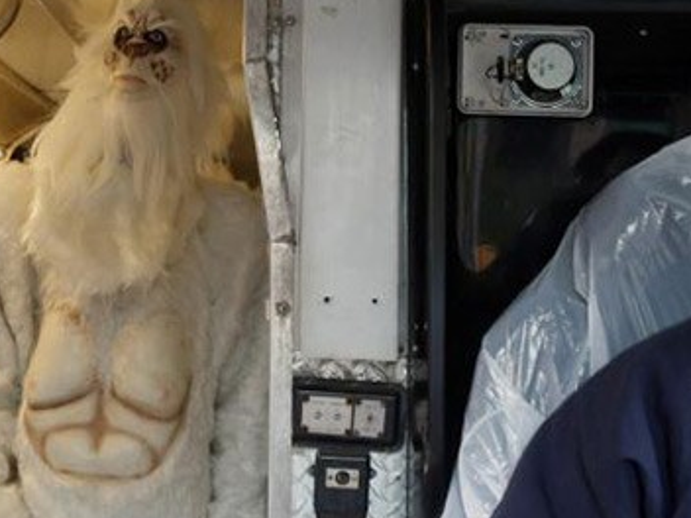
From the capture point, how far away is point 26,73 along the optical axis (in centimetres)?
471

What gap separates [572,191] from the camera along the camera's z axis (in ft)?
6.81

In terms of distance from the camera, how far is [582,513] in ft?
4.54

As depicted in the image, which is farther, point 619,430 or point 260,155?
point 260,155

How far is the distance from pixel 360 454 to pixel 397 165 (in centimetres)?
47

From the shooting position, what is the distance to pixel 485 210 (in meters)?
2.04

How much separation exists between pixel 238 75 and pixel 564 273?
67.6 inches

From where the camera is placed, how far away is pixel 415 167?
1834 millimetres

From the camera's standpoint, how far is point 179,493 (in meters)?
2.75

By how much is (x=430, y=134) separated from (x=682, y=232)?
409mm

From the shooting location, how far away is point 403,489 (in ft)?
5.95

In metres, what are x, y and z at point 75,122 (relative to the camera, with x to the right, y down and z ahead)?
(-0.70, -0.35, 2.89)

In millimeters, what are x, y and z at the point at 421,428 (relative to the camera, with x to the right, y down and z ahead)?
(124, 281, 1826)

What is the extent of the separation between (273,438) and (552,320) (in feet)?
1.60

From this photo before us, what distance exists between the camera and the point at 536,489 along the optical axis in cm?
143

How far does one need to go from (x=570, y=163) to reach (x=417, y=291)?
0.45 metres

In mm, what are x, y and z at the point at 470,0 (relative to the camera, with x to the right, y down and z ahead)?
(199, -414, 1887)

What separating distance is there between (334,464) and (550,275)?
0.46 m

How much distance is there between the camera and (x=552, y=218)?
207 cm

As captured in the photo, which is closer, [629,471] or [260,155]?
[629,471]

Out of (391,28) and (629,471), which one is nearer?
(629,471)
